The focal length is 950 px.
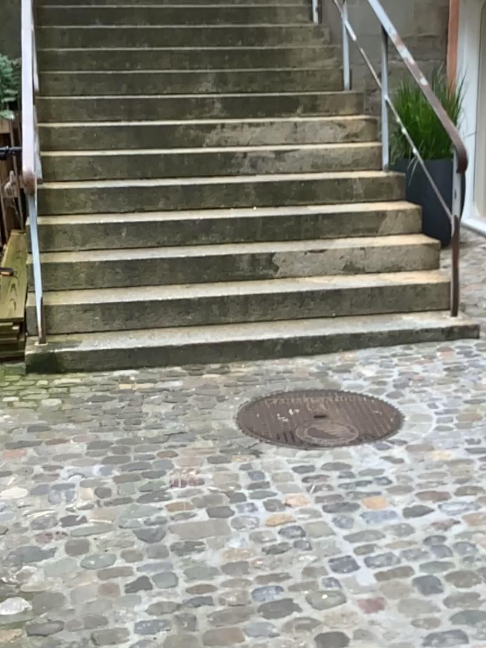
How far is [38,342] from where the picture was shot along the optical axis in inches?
190

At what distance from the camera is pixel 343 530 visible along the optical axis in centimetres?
309

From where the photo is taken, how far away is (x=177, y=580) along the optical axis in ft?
9.27

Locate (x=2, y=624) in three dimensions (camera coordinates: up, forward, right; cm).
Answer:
(-83, 261, -67)

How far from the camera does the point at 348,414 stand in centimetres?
401

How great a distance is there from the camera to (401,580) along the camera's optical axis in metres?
2.78

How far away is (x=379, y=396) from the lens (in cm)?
427

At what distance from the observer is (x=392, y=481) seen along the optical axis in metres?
3.43

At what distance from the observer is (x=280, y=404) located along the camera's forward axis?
4144 mm

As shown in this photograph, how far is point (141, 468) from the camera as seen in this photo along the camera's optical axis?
3593 mm
